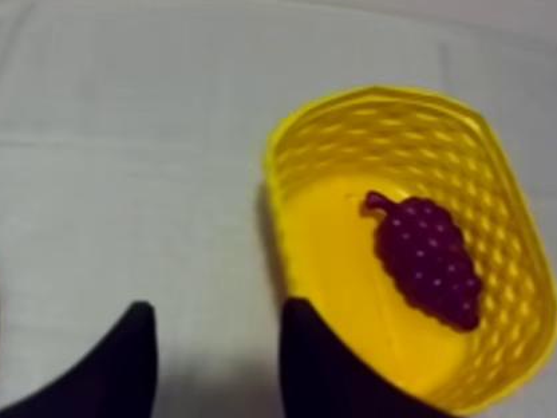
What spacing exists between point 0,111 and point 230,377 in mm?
314

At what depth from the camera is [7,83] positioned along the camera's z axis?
0.441 m

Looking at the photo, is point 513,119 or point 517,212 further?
point 513,119

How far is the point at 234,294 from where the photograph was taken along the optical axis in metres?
0.384

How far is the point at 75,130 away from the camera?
42.8cm

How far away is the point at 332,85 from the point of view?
1.574 feet

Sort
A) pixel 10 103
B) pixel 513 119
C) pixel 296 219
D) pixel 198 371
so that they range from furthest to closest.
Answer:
pixel 513 119 > pixel 10 103 > pixel 296 219 > pixel 198 371

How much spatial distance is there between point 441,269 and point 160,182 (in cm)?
22.9

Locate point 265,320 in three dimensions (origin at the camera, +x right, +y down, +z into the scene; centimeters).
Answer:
(-0.9, 8.2, 37.9)

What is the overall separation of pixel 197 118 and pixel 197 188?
6.9 cm

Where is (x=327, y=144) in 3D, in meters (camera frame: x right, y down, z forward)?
(0.036, -0.047, 0.380)

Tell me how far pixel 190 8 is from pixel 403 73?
22.6cm

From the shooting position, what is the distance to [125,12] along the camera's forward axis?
0.493 metres

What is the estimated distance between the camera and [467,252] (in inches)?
14.82

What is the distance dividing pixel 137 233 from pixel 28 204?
3.85 inches

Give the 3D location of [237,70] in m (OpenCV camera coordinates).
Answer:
(-0.037, -0.130, 0.475)

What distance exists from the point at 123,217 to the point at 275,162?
149 millimetres

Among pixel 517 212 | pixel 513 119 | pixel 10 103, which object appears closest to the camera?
pixel 517 212

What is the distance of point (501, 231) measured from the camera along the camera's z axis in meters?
0.347

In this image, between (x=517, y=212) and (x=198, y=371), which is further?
(x=198, y=371)

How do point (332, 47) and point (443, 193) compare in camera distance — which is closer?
point (443, 193)

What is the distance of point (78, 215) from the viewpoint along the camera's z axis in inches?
15.56

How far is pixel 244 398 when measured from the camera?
35.1 cm
